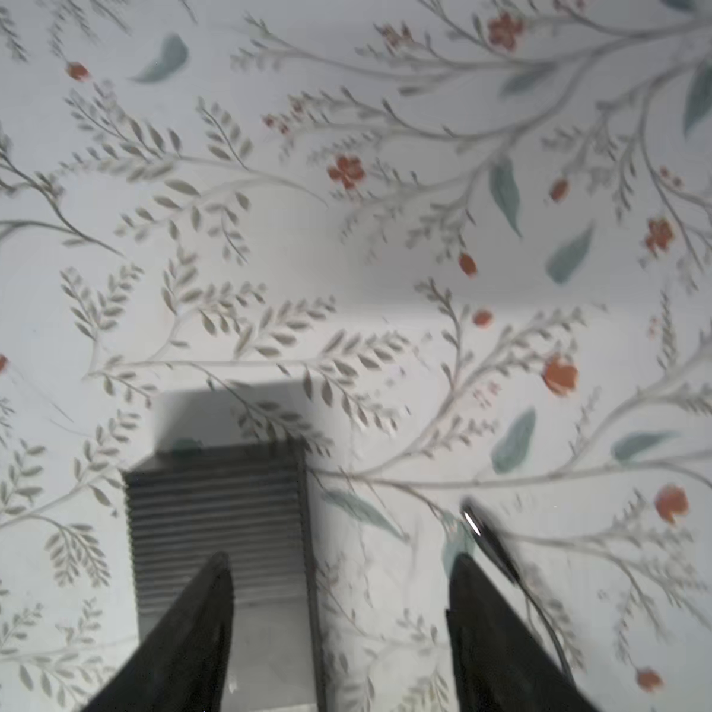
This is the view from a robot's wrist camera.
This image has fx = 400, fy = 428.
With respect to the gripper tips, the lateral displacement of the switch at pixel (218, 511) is forty-five millimetres to the left.
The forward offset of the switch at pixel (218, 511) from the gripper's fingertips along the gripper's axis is forty-seven millimetres.
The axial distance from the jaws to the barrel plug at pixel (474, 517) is sixty-five millimetres.
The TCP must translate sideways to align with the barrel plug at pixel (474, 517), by sixty-one millimetres to the right.
